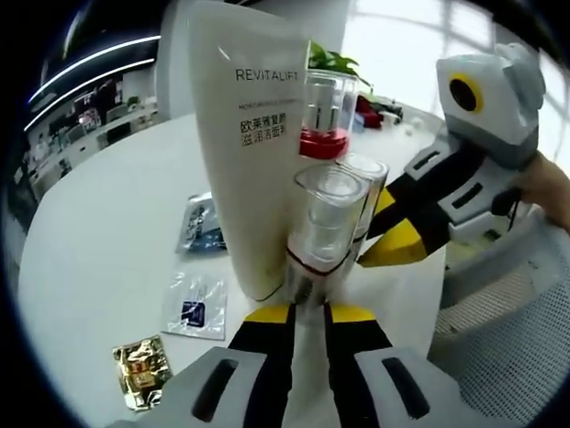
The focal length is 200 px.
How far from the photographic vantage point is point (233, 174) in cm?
6.6

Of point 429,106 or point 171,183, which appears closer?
point 171,183

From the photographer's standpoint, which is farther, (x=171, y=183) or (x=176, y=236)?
(x=171, y=183)

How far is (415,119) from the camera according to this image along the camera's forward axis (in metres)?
1.16

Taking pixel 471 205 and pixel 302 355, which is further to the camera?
pixel 302 355

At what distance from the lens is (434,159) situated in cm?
11.2

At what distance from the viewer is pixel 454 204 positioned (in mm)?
85

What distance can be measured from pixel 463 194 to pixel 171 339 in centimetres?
24.0

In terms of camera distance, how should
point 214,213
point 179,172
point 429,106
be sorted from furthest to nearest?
point 429,106 > point 179,172 > point 214,213

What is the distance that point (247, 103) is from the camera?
0.180ft

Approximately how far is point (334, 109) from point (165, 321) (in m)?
0.20

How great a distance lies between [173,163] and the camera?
14.50 inches

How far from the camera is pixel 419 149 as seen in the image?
0.62 meters

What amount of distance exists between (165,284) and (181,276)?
0.064ft

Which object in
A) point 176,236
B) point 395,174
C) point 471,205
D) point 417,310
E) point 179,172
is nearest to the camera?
point 471,205

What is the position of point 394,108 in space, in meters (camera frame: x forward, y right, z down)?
(1.090, 0.762, -0.771)

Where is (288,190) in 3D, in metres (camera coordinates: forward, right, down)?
(0.089, 0.002, -0.011)

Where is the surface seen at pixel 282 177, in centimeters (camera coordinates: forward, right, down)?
(8.3, -0.1, -1.5)

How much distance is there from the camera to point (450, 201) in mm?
87

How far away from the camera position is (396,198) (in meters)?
0.13

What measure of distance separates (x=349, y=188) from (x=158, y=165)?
0.43m

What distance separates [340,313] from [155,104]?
315.3cm

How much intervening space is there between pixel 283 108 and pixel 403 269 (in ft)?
0.67
